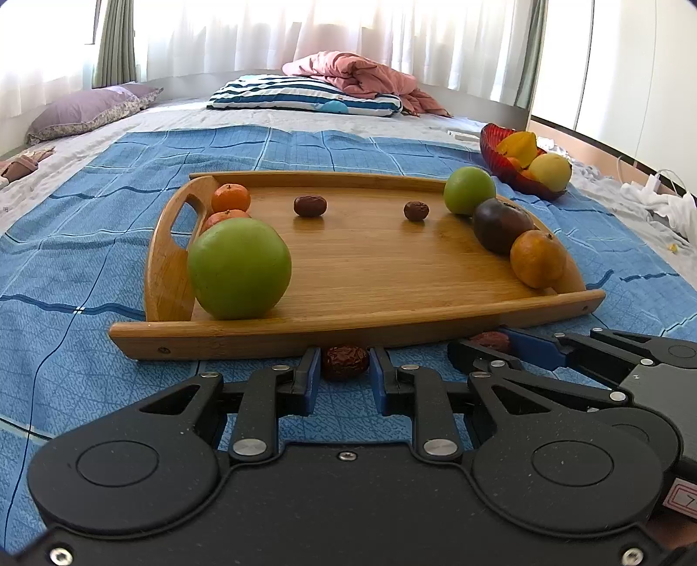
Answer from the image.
I want to know how far the spot at pixel column 232, row 370 is from the camera. Give it in m. Return JSON.
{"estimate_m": 0.161}

Note to self: check how much farther the spot at pixel column 406, row 12 is from the camera than the spot at pixel column 533, row 426. Give it in m. Return JSON.
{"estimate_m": 1.183}

In terms of distance to the camera, which is greater: the spot at pixel column 445, row 360 or the spot at pixel column 500, row 425? Return JSON.
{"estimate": "spot at pixel column 445, row 360"}

Give the 3D distance separating the spot at pixel column 406, row 12 and the spot at pixel column 445, row 52. Give it in m. Return JSON.
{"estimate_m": 0.314}

What's the depth of the spot at pixel column 445, row 52 in this frame? Give it in m. Return JSON.
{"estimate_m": 1.406}

How far is the spot at pixel column 232, row 370 located from the spot at pixel column 445, row 360? Give it in m. Return JSON.
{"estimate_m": 0.123}

Depth to the spot at pixel column 438, row 365, please. Give it in m. Return JSON.
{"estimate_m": 0.182}

